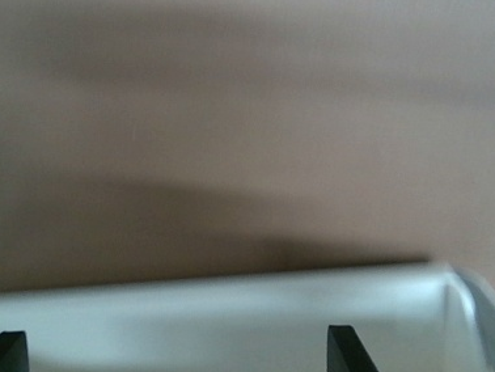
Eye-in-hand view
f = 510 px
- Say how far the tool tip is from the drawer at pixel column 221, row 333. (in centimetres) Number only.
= 9
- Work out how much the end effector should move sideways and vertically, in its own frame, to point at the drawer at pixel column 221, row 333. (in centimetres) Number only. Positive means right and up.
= 1, -4
